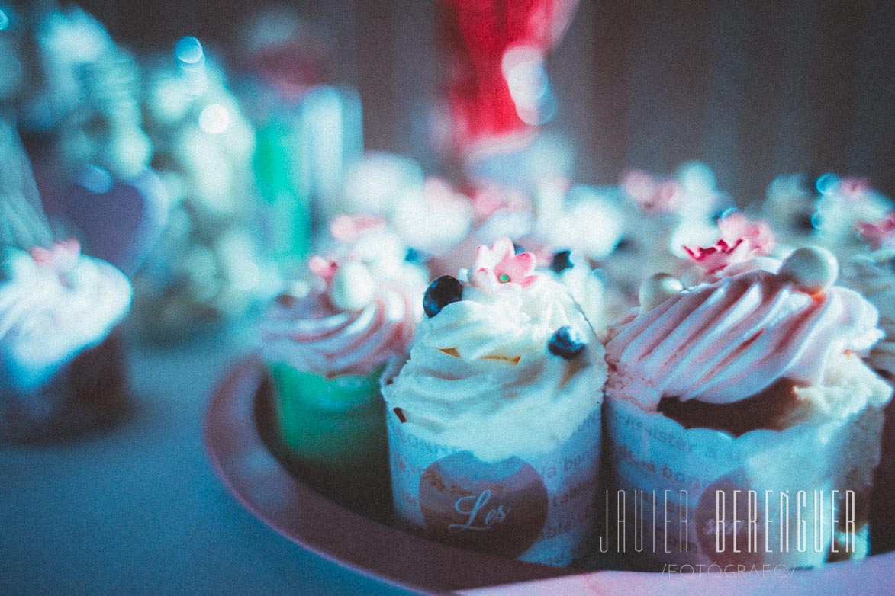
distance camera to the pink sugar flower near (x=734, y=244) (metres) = 0.207
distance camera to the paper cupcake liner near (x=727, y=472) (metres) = 0.180
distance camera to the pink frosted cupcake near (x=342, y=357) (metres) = 0.221
